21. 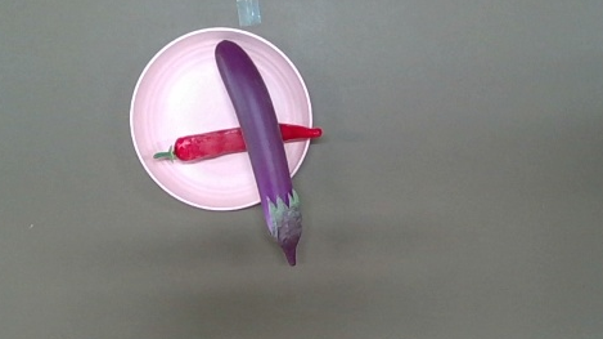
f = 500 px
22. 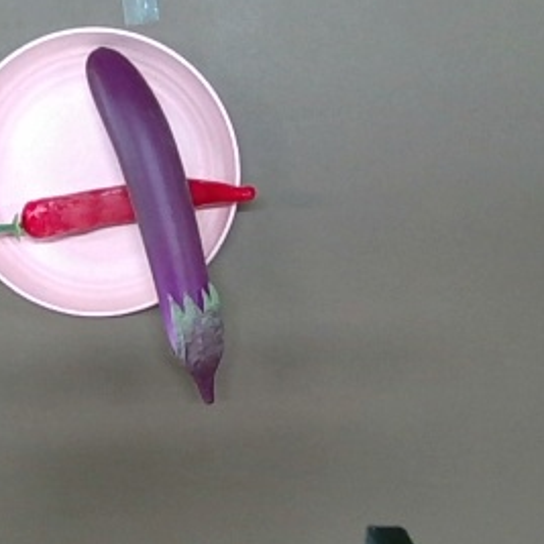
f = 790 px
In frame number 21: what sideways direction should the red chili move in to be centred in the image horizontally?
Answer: right
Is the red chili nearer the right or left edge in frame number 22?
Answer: left
